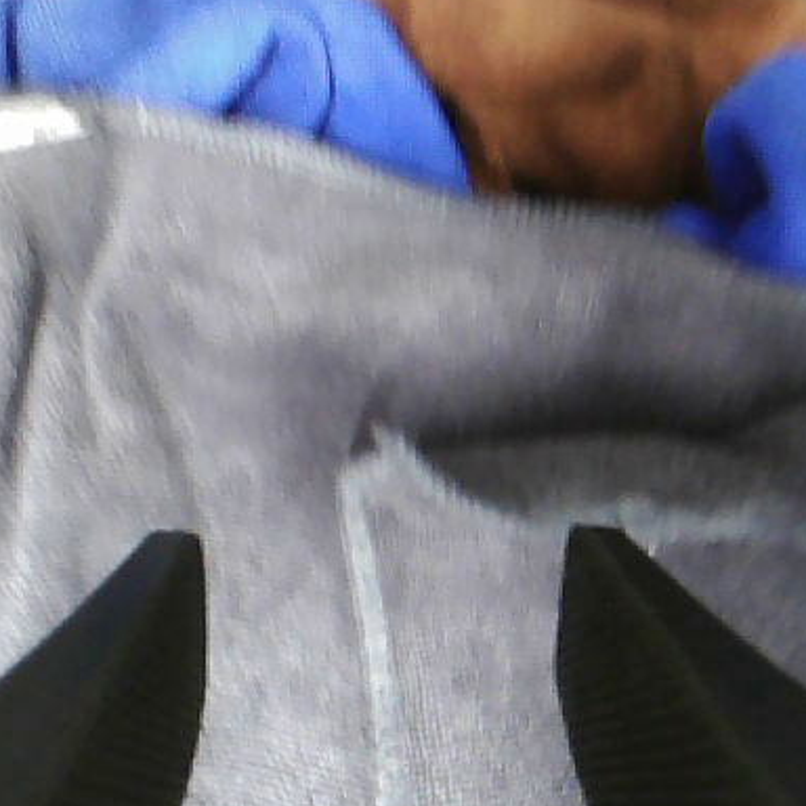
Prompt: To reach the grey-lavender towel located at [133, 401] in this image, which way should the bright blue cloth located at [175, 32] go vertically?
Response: down

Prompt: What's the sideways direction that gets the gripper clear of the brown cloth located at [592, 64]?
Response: left

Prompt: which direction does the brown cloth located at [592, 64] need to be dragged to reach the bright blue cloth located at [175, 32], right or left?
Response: left

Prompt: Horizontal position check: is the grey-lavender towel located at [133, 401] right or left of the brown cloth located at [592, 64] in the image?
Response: left

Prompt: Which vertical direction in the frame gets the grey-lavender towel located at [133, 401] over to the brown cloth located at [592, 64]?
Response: up

